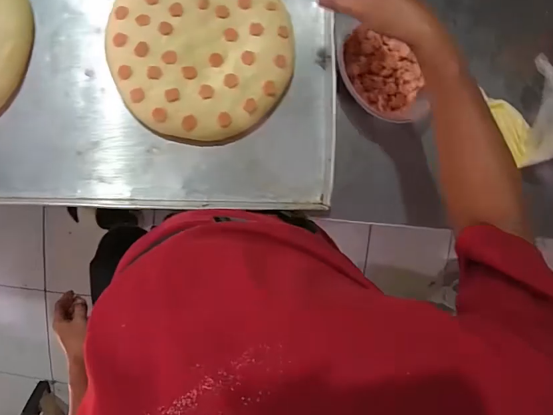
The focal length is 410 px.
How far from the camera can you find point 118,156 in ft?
1.678

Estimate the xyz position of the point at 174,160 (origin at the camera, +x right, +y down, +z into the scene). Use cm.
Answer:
(-13.2, -6.2, 52.0)

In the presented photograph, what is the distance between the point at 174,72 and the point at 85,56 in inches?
5.56

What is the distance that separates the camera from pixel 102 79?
19.51 inches

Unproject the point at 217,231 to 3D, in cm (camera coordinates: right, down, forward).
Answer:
(-5.6, 2.3, 38.7)

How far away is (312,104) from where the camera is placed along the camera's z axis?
546mm

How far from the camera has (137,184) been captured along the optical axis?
20.31 inches

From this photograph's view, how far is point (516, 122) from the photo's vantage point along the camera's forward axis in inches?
23.93

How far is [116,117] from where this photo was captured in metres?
0.506

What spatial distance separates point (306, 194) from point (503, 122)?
36.8 cm

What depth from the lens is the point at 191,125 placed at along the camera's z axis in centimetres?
48.6

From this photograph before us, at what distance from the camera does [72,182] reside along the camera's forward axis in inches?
19.82

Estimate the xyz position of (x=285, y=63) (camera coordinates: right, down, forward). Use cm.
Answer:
(1.5, -18.4, 50.6)

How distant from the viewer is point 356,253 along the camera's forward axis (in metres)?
1.518
